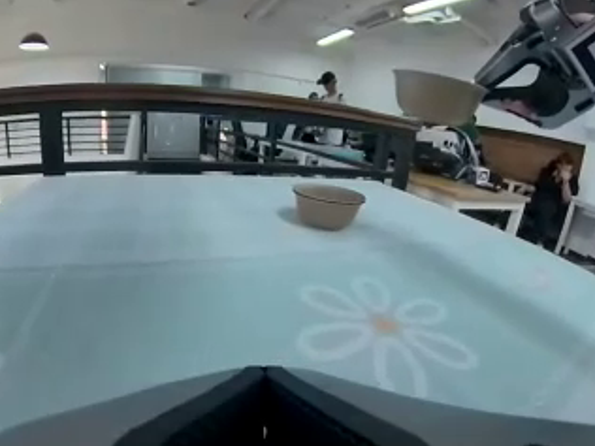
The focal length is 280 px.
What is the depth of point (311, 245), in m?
0.373
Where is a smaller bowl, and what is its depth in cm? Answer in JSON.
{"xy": [328, 204], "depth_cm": 40.2}
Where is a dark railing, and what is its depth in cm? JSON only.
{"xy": [128, 108], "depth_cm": 73.3}
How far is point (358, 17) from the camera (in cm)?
413.6
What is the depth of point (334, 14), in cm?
478.8
